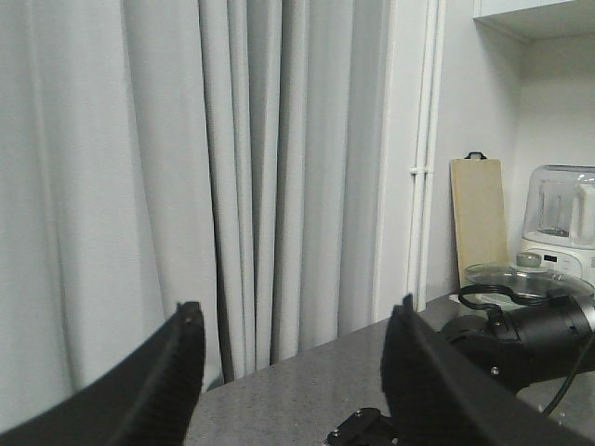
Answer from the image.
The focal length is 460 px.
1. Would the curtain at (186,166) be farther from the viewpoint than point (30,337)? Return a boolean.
True
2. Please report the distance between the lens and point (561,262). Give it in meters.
1.182 meters
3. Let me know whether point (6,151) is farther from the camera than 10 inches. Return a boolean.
True
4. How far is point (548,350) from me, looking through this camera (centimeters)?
33.6 centimeters
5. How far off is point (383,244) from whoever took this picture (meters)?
1.042 meters
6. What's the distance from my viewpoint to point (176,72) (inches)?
25.6 inches
